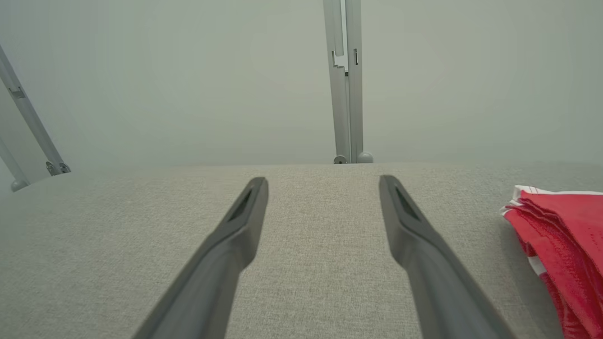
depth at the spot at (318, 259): 26.3 cm
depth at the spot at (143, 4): 66.2 cm
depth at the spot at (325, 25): 59.9 cm
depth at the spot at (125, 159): 92.2 cm
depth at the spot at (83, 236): 34.8 cm
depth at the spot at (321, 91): 67.1 cm
